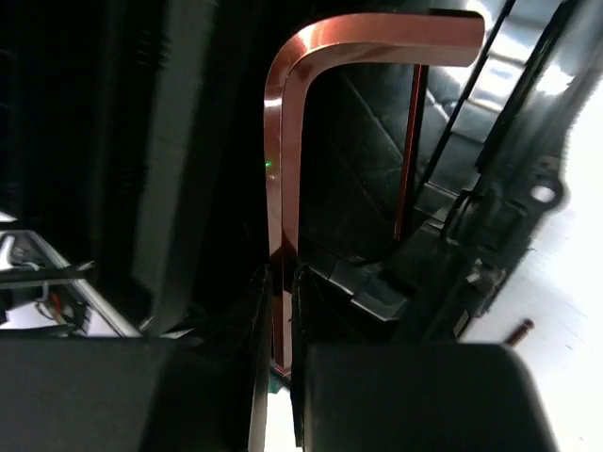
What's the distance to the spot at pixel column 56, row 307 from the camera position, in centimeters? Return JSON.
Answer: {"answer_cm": 60.5}
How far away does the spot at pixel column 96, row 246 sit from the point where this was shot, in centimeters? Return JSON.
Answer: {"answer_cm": 22.0}
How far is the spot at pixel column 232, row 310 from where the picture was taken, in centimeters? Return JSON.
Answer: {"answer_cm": 9.5}
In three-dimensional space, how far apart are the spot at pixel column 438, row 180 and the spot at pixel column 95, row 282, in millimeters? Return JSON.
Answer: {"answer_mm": 236}
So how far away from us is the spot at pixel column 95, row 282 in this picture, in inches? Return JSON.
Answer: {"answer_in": 8.8}
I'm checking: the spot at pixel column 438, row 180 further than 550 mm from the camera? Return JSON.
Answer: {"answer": false}
